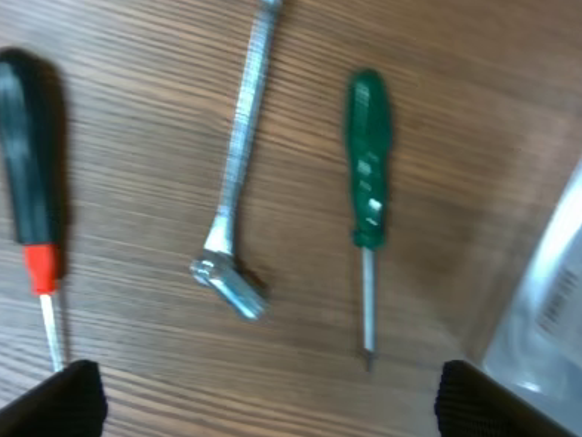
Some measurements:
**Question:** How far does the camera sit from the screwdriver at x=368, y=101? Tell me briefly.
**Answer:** The distance from the camera to the screwdriver at x=368, y=101 is 7.6 inches.

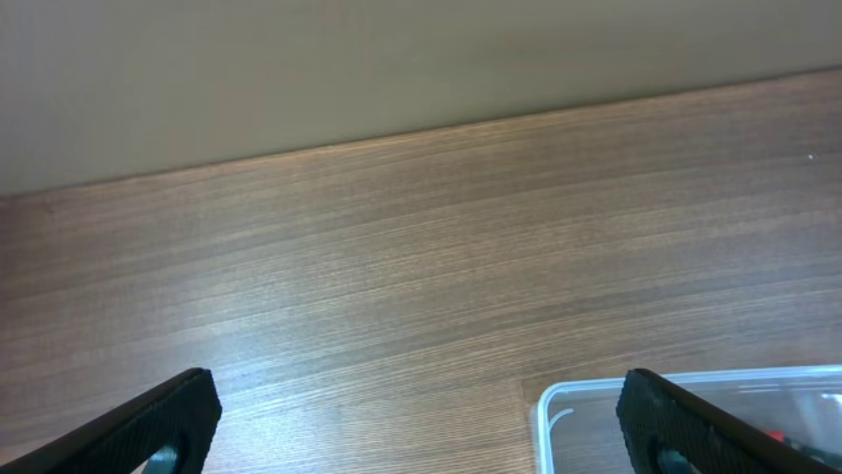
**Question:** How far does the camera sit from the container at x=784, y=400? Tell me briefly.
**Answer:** The distance from the camera to the container at x=784, y=400 is 14.2 inches.

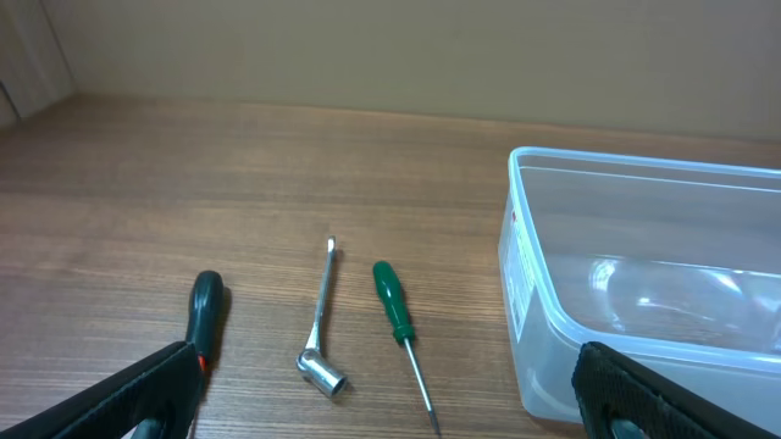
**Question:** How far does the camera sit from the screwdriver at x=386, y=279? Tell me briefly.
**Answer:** The distance from the camera to the screwdriver at x=386, y=279 is 12.2 inches.

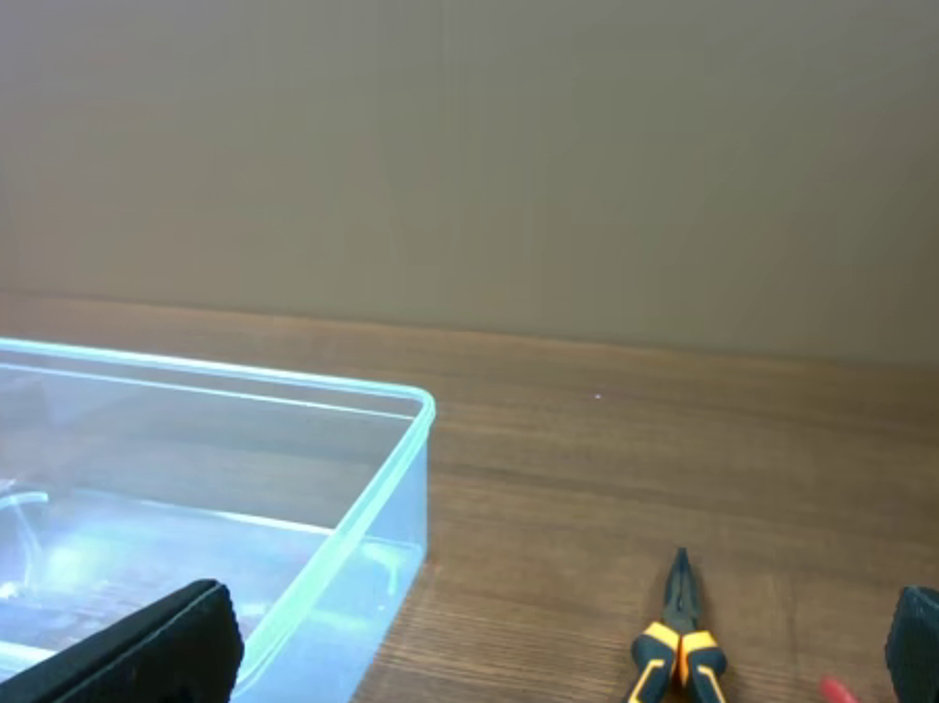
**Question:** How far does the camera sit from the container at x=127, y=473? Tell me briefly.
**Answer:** The distance from the camera to the container at x=127, y=473 is 15.6 inches.

